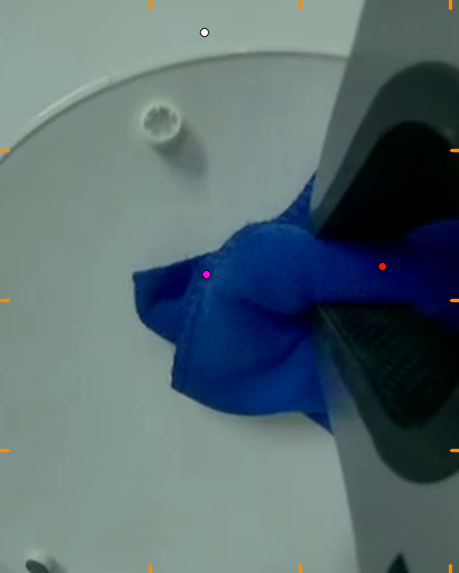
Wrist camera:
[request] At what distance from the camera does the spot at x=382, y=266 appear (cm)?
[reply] 10.9
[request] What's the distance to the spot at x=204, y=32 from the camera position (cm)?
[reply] 9.7
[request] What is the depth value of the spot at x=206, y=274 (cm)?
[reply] 11.3
